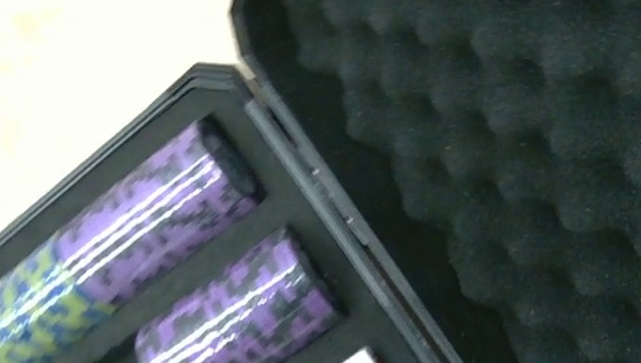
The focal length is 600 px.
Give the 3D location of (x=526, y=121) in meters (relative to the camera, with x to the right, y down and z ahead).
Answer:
(0.054, -0.015, 0.155)

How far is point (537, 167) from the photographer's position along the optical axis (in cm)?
16.0

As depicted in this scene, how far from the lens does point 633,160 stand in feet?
0.43

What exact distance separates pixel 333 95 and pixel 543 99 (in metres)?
0.08

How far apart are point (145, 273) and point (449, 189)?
11.3 centimetres

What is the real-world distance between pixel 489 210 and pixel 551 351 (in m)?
0.05

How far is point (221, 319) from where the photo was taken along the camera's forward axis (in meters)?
0.20

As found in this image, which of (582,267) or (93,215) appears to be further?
(93,215)

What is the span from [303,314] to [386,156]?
61 millimetres

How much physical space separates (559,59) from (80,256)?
0.17 meters

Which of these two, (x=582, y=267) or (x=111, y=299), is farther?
(x=111, y=299)

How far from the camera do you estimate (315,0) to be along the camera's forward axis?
0.21 metres

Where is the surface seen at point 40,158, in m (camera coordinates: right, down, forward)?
(-0.142, -0.011, 0.306)

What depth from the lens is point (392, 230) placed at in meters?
0.20

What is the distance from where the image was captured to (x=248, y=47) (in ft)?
0.70

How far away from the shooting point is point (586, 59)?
0.444ft

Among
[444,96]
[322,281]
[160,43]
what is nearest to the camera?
[444,96]

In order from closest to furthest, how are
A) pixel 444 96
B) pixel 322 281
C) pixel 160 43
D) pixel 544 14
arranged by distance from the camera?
pixel 544 14 → pixel 444 96 → pixel 322 281 → pixel 160 43

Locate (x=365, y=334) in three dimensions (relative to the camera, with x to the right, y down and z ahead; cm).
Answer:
(1.5, 5.2, 19.9)

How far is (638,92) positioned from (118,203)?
16.6 centimetres

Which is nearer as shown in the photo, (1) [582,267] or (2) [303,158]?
(1) [582,267]

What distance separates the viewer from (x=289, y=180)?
0.704 feet

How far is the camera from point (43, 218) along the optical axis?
0.24m
